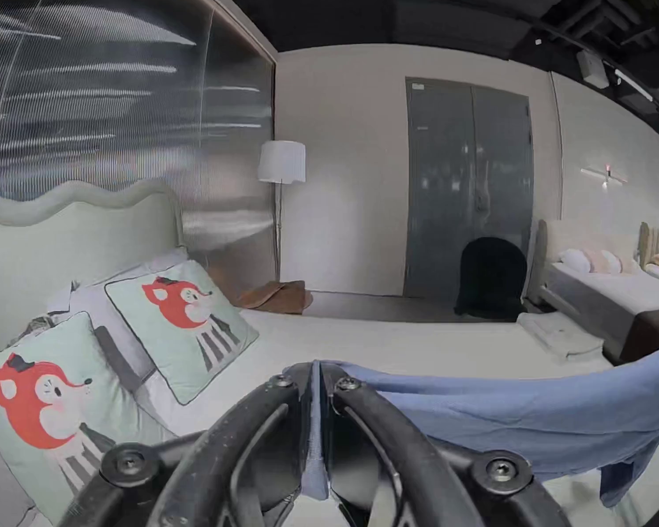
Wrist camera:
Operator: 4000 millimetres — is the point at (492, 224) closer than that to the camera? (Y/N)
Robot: Y
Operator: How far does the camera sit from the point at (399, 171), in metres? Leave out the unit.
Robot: 2.286
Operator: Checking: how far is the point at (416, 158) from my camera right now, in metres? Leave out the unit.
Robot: 2.232
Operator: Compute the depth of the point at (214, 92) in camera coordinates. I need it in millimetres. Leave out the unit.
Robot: 1360
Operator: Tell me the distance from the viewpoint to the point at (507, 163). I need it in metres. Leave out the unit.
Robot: 2.048
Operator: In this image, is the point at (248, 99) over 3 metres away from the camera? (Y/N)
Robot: N
